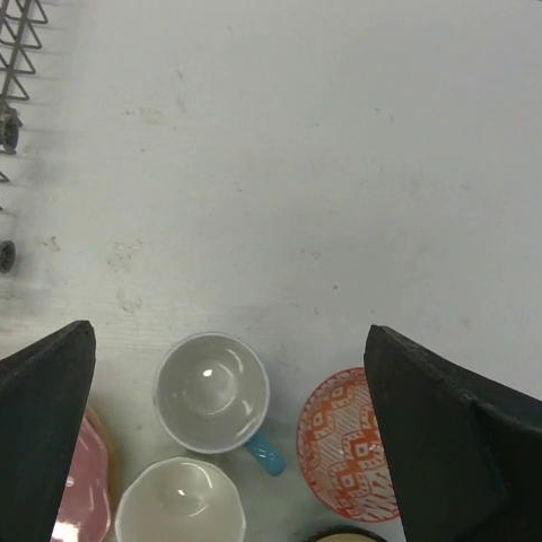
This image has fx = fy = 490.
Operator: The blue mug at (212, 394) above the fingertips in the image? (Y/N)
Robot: N.
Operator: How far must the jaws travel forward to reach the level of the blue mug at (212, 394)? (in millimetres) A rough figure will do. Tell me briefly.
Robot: 89mm ahead.
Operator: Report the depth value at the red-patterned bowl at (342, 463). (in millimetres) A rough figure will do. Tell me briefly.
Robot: Maybe 423mm.
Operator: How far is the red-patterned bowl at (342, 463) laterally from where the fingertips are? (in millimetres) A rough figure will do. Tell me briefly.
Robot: Roughly 94mm to the right.
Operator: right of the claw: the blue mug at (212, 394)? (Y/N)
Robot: N
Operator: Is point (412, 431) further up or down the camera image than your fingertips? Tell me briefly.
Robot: In the camera image, point (412, 431) appears further down.
